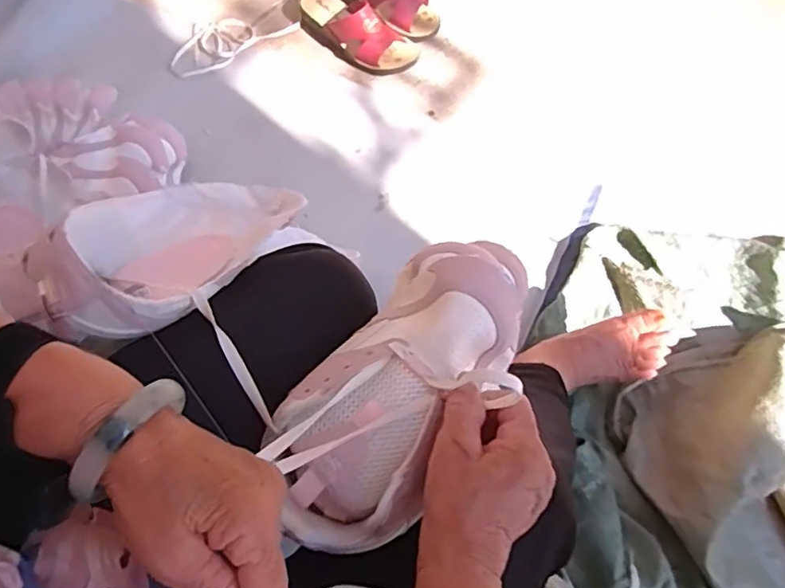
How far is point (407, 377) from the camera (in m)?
0.339
